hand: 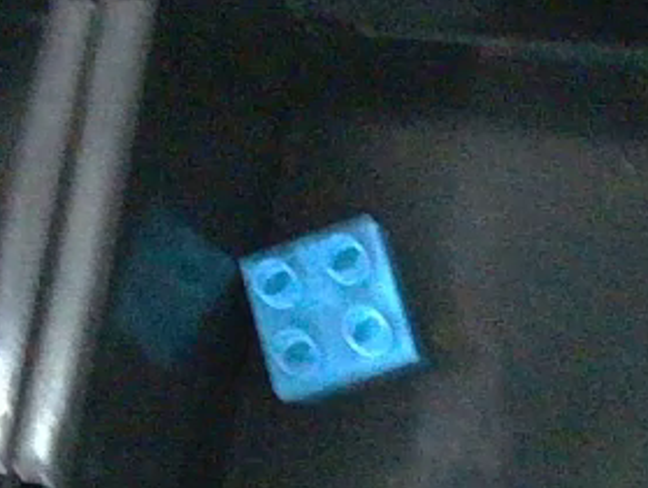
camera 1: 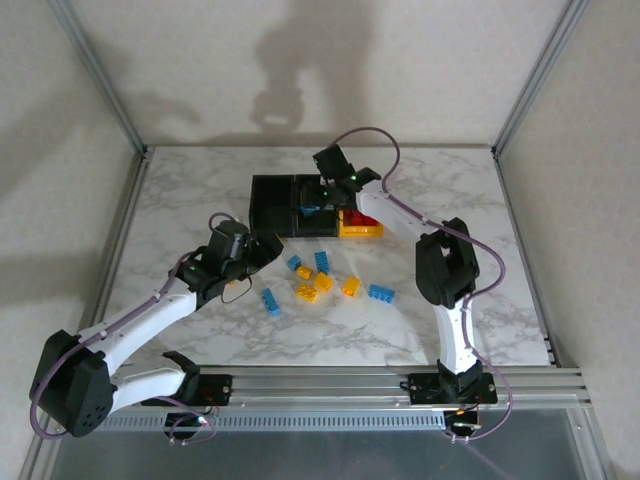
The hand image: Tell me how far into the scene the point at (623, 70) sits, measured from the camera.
8.3 inches.
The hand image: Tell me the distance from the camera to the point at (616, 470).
7.6 inches.
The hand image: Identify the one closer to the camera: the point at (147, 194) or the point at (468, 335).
The point at (147, 194).
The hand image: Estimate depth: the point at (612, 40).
8.2 inches.
